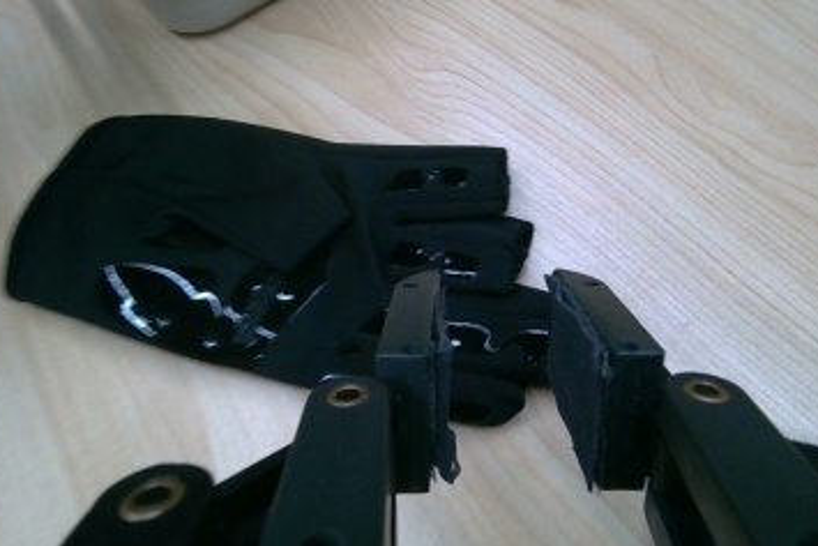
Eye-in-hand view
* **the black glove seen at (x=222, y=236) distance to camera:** 18.0 cm
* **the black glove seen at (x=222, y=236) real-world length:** 18.3 cm
